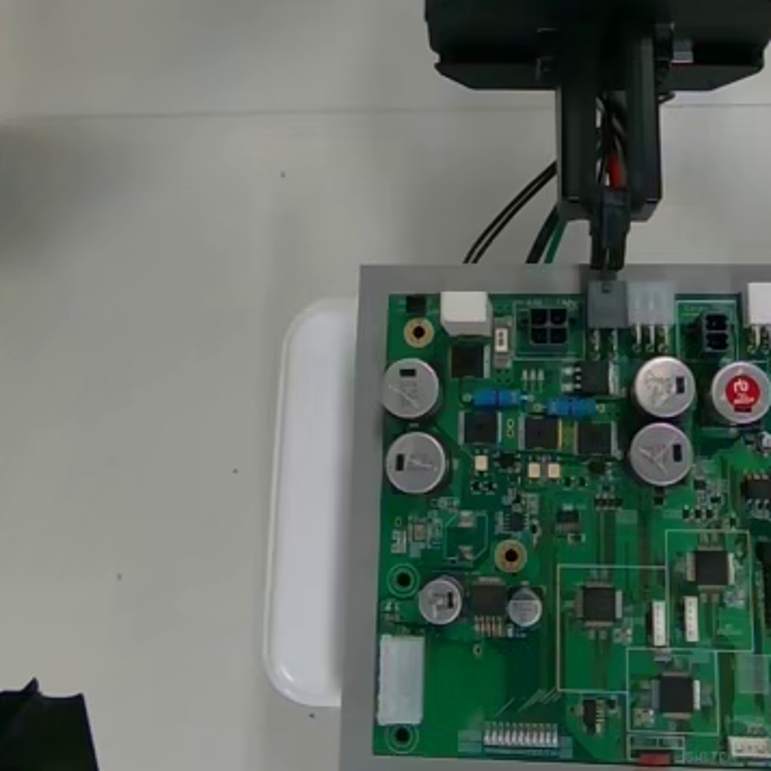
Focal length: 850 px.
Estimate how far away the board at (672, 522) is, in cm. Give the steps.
True size ~ 13.5 cm
Edges: (670, 766), (674, 295)
Size in pixels = sqrt((674 - 670)**2 + (766 - 295)**2) = 471 px
Distance = focal length * true size / size in pixels = 850 * 13.5 / 471 = 24.4 cm
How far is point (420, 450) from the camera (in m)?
0.248
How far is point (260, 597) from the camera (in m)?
0.405
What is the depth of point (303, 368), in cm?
31.7
